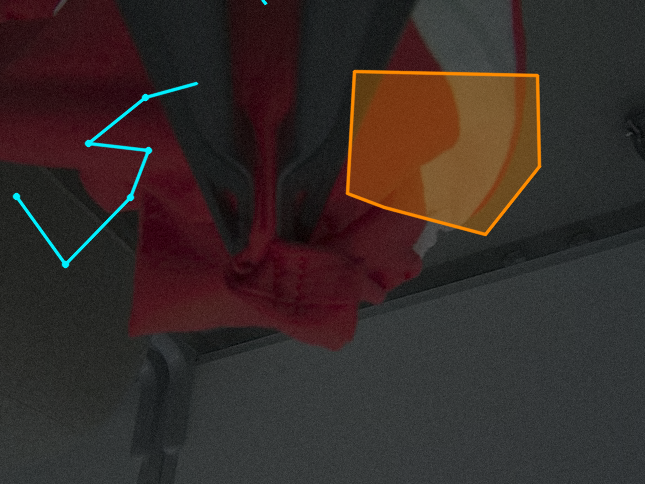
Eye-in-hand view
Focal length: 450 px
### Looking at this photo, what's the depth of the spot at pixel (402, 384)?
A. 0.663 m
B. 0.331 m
A.

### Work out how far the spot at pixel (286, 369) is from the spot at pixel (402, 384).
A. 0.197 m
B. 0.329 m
A.

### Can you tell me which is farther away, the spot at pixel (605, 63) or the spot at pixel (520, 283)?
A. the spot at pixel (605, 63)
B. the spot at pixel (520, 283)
B.

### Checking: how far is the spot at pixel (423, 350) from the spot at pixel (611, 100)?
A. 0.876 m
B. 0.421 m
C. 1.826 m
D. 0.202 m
B.

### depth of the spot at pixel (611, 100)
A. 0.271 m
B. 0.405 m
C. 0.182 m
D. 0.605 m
D.

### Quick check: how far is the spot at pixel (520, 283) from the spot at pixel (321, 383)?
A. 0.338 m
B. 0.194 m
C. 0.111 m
A.

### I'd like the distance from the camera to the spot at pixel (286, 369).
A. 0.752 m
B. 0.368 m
A.

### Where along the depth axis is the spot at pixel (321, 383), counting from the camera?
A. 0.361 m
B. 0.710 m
B.

